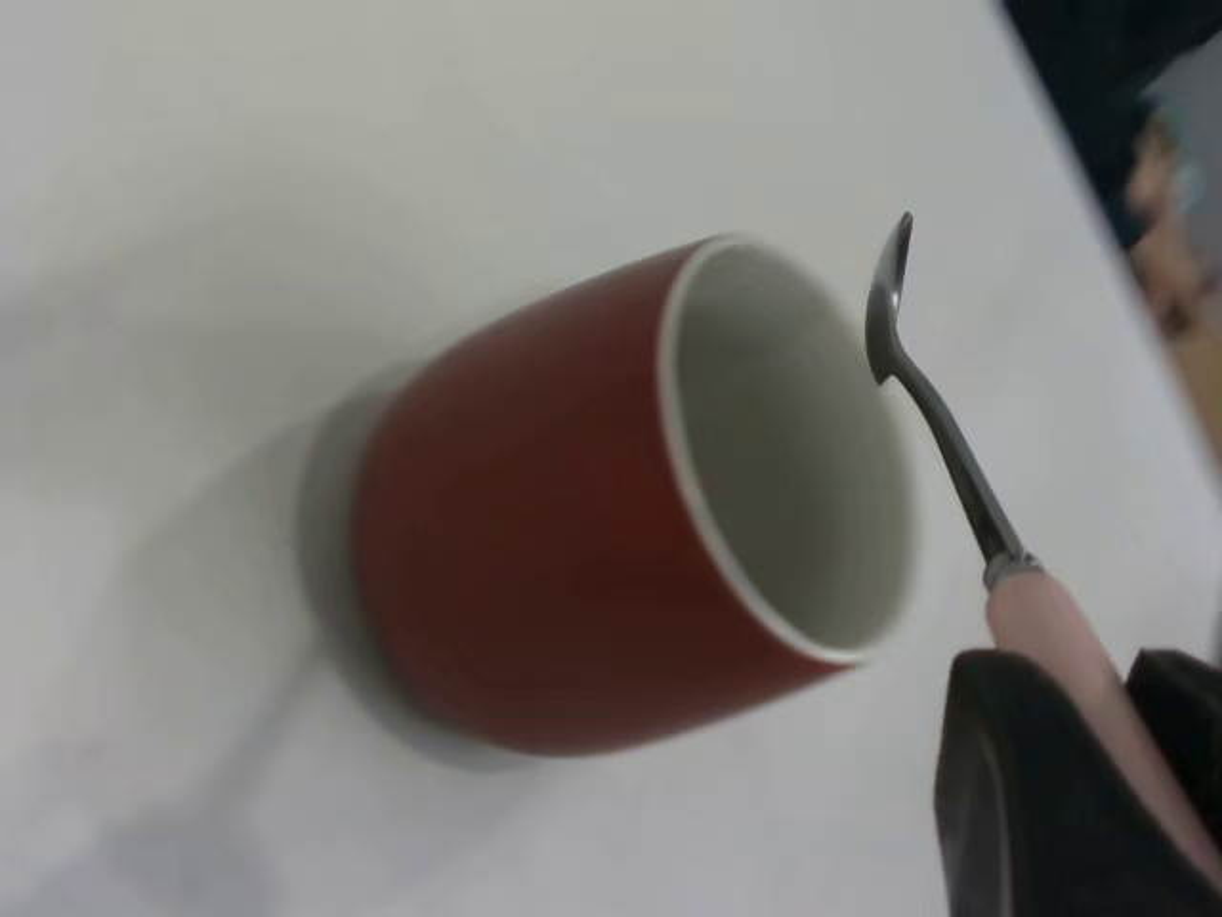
The red cup width, in centimetres? Digits only.
11.3
I'd like the distance from the camera to the red cup. [centimetres] Digits only.
18.7
